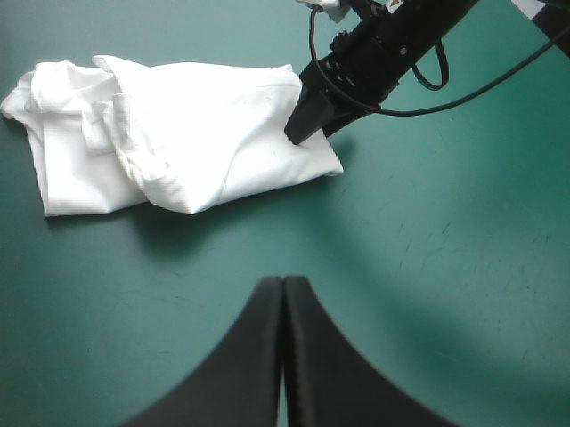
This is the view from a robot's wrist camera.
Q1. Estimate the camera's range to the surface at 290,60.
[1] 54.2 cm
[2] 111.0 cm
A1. [1] 54.2 cm

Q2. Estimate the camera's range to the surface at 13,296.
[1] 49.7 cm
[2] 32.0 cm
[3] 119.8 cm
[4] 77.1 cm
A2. [2] 32.0 cm

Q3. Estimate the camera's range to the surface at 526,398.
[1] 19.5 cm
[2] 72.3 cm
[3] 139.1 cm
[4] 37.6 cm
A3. [4] 37.6 cm

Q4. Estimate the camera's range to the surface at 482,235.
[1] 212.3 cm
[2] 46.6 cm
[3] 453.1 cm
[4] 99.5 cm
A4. [2] 46.6 cm

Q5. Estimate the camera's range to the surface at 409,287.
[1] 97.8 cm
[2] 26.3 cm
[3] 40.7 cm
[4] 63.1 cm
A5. [3] 40.7 cm

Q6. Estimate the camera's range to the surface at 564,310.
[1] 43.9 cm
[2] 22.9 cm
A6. [1] 43.9 cm

